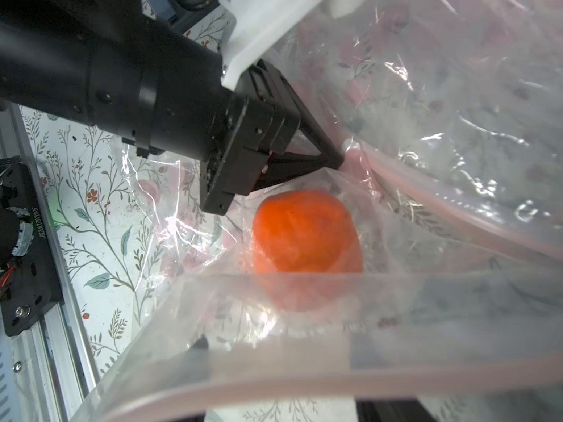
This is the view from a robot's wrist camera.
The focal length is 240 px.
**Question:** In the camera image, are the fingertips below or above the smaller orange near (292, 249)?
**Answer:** The fingertips appear below the smaller orange near (292, 249) in the camera image.

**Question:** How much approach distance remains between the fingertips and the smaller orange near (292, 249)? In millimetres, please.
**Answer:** 69 millimetres along the approach axis.

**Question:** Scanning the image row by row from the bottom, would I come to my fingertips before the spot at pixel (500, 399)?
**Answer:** No.

